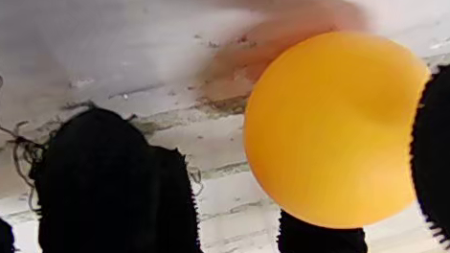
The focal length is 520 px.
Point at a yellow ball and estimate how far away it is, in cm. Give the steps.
Pixel: (337, 88)
Edges: (321, 225), (343, 33)
Apparent size = sqrt((343 - 321)^2 + (225 - 33)^2) = 193 px
Physical size: about 3.7 cm
Depth = focal length * physical size / apparent size = 520 * 3.7 / 193 = 10.0 cm
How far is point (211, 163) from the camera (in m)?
0.159
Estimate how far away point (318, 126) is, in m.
0.094
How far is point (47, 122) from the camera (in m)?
0.112
